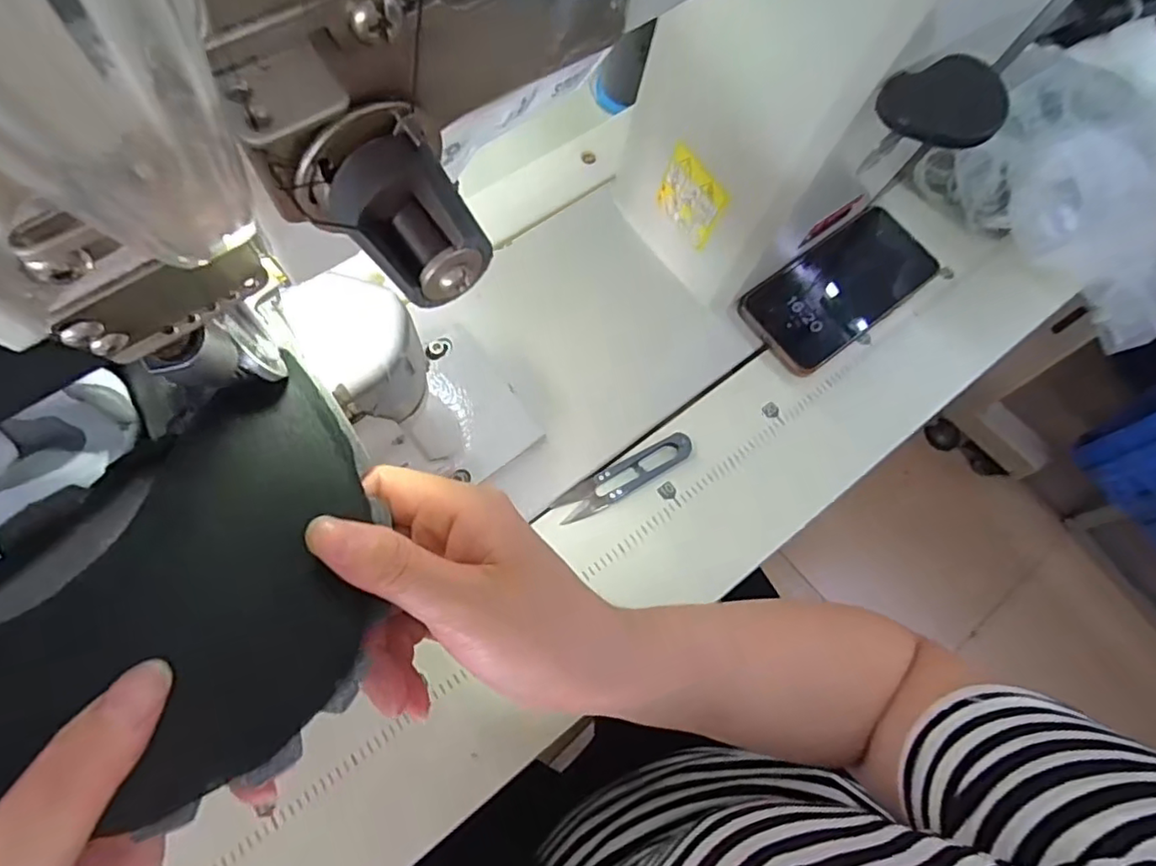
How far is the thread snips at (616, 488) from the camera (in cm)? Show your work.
Edges: (560, 522), (692, 446)
True size: about 10.4 cm
Size in pixels = sqrt((692 - 560)^2 + (522 - 446)^2) = 152 px
Focal length: about 610 px
Depth = focal length * true size / size in pixels = 610 * 10.4 / 152 = 41.7 cm
